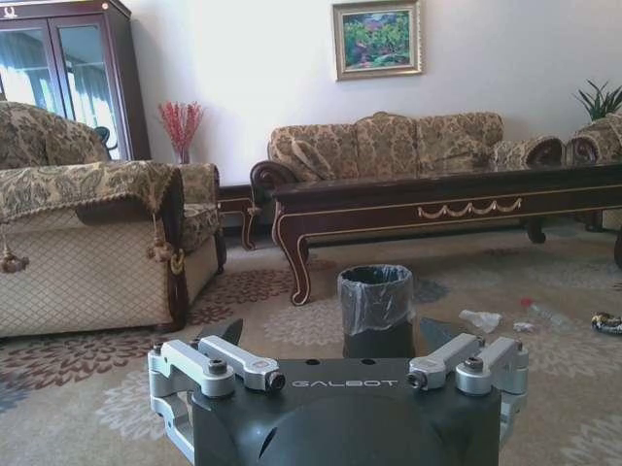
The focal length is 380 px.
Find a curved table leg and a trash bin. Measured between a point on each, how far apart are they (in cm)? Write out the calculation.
Curved table leg: pixel (536, 225), depth ≈ 234.6 cm
Trash bin: pixel (376, 298), depth ≈ 107.1 cm
Gap across the image ≈ 123.1 cm
Depth gap = 234.6 - 107.1 = 127.5 cm
Distance = sqrt(gap across the image^2 + depth gap^2) = sqrt(123.1^2 + 127.5^2) = 177.2 cm
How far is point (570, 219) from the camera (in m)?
2.94
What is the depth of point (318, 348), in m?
1.29
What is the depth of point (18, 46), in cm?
300.7
